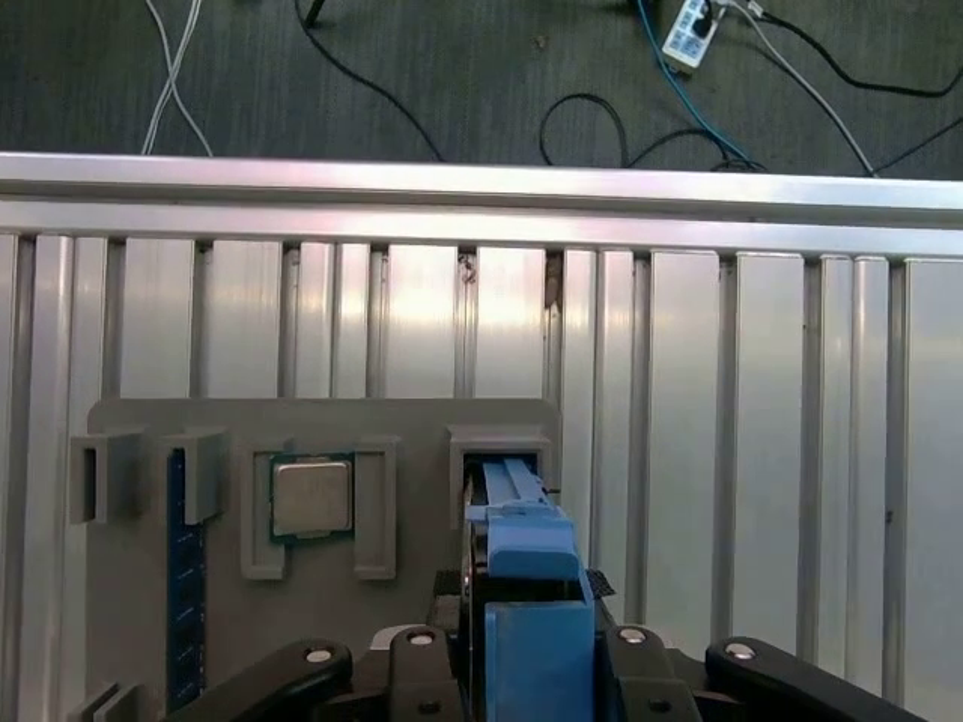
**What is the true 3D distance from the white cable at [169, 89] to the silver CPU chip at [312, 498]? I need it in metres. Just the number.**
1.168

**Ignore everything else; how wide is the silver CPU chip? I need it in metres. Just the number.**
0.032

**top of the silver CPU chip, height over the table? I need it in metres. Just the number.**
0.020

